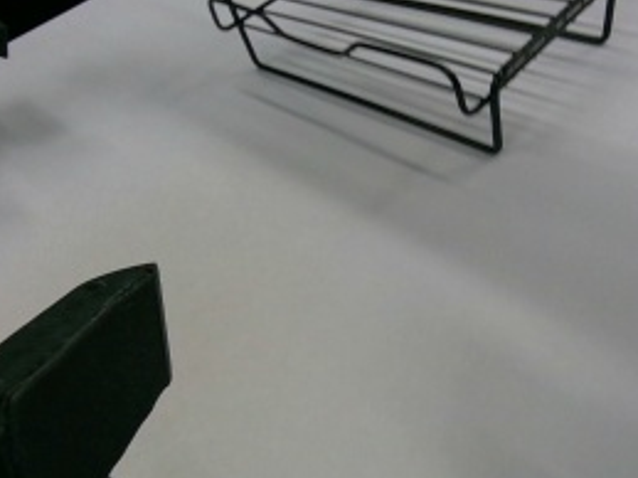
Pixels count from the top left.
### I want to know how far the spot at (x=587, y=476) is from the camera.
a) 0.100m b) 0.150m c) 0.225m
b)

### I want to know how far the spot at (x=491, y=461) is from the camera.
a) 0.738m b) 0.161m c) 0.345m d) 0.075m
b)

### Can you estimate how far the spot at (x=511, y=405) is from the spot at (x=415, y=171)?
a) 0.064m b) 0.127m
b)

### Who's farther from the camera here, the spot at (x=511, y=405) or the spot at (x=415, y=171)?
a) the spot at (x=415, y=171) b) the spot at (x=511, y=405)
a)

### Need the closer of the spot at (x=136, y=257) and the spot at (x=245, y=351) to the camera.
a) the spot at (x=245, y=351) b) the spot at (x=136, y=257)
a)

